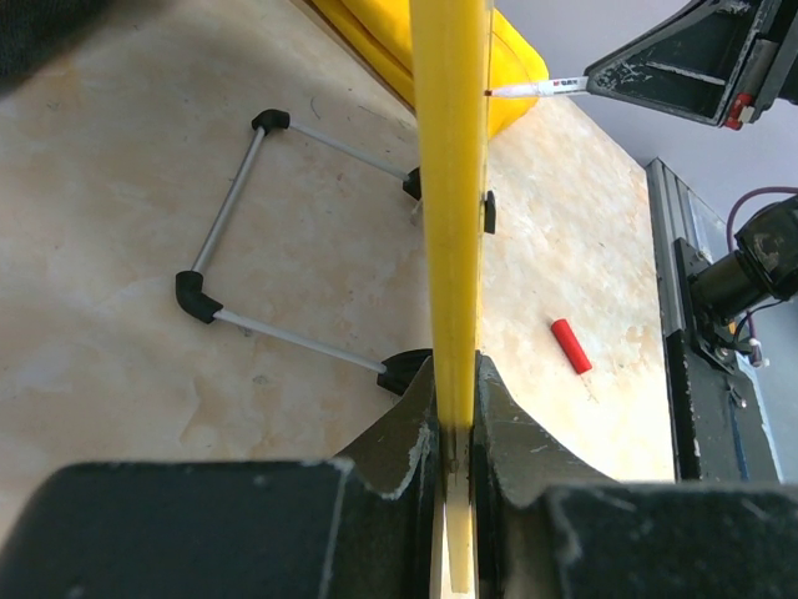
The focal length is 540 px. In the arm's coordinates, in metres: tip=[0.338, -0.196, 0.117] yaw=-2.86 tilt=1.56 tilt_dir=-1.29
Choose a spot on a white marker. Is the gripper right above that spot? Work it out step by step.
White marker: pixel (570, 86)
Where the gripper would land: (311, 492)
Gap right in the picture ≈ 0.082 m
Gap up in the picture ≈ 0.232 m
Picture right, in the arm's axes = (cos(yaw), sin(yaw)) = (cos(-2.86), sin(-2.86)) = (-0.961, -0.278)
Picture up, in the arm's axes = (-sin(yaw), cos(yaw)) = (0.278, -0.961)
Move = gap right * picture right + gap up * picture up = 0.082 * (-0.961, -0.278) + 0.232 * (0.278, -0.961) = (-0.014, -0.246) m
Target = tip + move = (0.338, -0.196) + (-0.014, -0.246) = (0.324, -0.442) m
Length of the move = sqrt((-0.014)^2 + (-0.246)^2) = 0.246 m
Lined up (within 0.02 m)? 0.246 >= 0.02, so no
